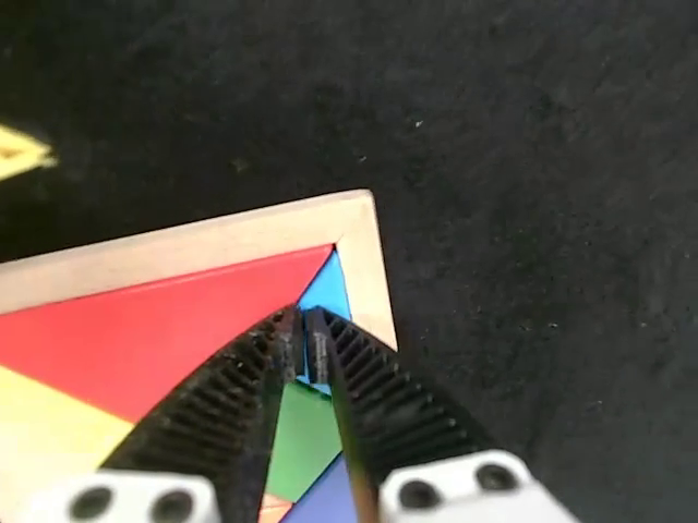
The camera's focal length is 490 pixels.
1. Camera-to-pixel (37, 69) range?
10.4 cm.
2. Need depth of pixel (506, 380) from the camera.
15.1 cm.
3. Compare the depth of pixel (209, 23) and pixel (360, 326); which is closer to the camera?
Pixel (209, 23).
4. What's the depth of pixel (264, 409) in this frame?
9.9 cm.
5. What distance separates pixel (554, 44) from the camera?
11.3 cm.
6. Could you check if pixel (96, 96) is closer to the camera than 20 cm?
Yes.
7. How far is pixel (554, 44) to pixel (209, 23)?
7.7 cm.
